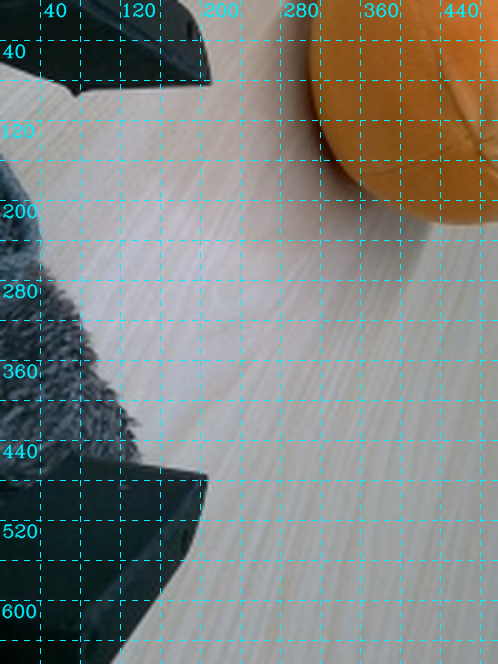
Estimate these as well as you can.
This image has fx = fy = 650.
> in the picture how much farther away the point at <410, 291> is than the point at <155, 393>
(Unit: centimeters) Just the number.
11.5
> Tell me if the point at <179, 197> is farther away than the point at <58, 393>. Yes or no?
Yes
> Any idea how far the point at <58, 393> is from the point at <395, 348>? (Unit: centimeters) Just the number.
18.7
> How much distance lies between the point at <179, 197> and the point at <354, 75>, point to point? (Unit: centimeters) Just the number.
7.7
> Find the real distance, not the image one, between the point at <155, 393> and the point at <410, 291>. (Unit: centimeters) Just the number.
16.0
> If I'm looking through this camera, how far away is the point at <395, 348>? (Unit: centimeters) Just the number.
30.2
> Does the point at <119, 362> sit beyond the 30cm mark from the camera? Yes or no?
No
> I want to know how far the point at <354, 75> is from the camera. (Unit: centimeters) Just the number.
21.9
